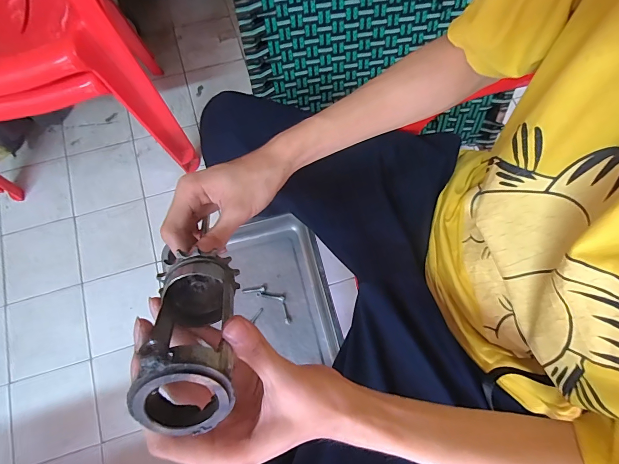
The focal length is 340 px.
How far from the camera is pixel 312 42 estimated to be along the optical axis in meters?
0.704

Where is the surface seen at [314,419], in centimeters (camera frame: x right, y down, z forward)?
(0.3, 11.5, 20.9)

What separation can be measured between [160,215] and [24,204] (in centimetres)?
41.8

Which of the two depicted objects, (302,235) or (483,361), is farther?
(302,235)

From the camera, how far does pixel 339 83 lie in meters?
0.783

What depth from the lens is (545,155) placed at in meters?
0.274

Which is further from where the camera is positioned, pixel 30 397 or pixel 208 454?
pixel 30 397

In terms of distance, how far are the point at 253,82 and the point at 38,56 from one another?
0.374 m

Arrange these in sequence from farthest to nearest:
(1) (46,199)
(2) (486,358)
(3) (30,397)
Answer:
1. (1) (46,199)
2. (3) (30,397)
3. (2) (486,358)

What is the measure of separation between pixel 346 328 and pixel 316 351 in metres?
0.274

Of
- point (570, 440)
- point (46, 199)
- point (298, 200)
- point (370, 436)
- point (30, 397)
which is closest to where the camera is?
point (370, 436)

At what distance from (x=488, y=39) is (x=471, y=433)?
0.323m

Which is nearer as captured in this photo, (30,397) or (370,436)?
(370,436)

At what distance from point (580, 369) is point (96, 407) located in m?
1.010

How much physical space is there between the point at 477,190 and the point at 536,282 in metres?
0.141

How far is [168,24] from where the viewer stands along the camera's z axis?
1187 millimetres

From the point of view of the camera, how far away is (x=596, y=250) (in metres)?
0.222

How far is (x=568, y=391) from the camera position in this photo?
0.913ft

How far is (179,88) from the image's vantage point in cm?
111.4

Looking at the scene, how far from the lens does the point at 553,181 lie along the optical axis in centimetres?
28.0

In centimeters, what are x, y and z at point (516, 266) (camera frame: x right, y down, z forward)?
(20.1, 3.3, 33.3)

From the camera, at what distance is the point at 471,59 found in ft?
1.080

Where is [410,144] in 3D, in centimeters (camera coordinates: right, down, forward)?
(14.0, -12.0, 47.3)
